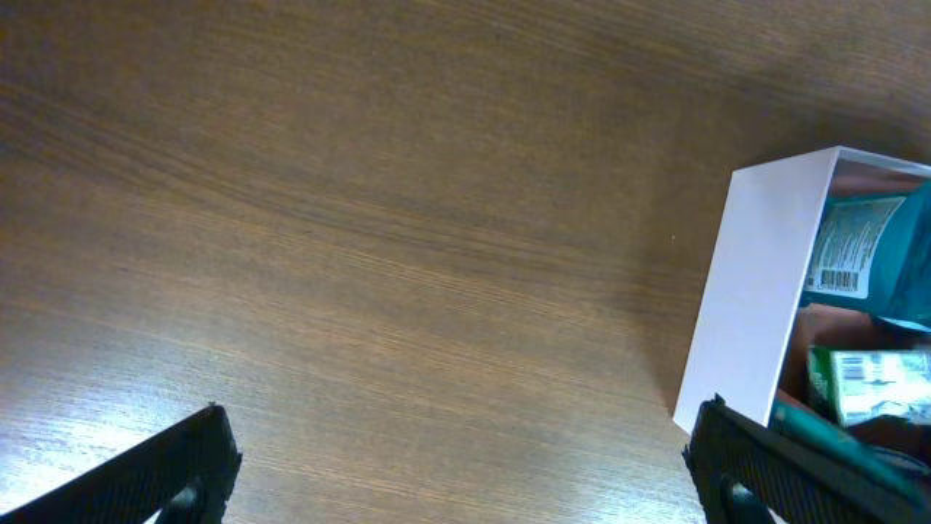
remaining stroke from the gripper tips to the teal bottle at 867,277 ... 15.1 centimeters.
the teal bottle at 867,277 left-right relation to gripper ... Right.
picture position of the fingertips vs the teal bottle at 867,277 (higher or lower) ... Lower.
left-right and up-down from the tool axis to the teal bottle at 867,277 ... Right: 21.5 centimeters; down: 4.4 centimeters.
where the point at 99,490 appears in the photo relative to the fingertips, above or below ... Below.
